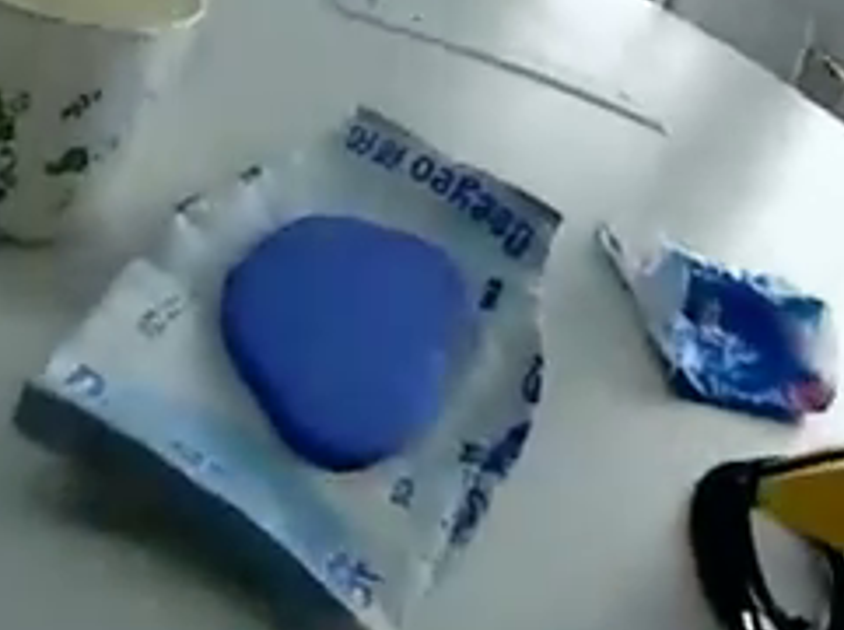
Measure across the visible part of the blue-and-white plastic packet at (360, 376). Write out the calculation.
Real size: about 12.2 cm
Endpoints: (169, 229), (499, 483)
Apparent size = sqrt((499 - 169)^2 + (483 - 229)^2) = 416 px
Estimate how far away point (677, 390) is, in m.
0.293
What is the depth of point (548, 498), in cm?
22.5
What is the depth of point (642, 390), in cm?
28.4
